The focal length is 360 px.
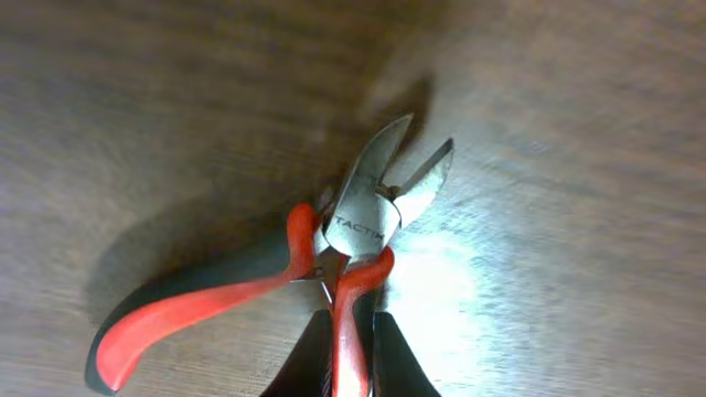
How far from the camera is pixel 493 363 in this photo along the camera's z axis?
0.364 feet

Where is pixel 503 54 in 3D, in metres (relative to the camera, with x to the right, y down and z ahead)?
(0.028, -0.026, 0.065)

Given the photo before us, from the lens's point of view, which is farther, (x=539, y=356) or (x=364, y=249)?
(x=539, y=356)

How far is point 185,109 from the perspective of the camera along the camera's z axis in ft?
0.234

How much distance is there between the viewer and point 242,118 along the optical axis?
0.072m

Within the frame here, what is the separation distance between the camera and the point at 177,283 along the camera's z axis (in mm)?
93

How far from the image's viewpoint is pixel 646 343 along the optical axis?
10.6 cm

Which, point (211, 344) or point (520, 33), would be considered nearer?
point (520, 33)

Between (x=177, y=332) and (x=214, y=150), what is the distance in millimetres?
63

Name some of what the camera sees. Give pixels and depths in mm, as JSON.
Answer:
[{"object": "pliers", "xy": [364, 215], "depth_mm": 75}]

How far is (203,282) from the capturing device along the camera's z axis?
3.65 inches

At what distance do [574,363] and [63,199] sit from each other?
0.488ft

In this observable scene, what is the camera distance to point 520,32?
6.4 centimetres

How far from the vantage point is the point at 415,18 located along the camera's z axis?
2.46 inches

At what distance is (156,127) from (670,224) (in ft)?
0.387

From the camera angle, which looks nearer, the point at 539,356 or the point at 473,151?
the point at 473,151

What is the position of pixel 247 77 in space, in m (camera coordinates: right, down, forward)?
(-0.019, -0.023, 0.068)

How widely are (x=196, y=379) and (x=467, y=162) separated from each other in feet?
0.360
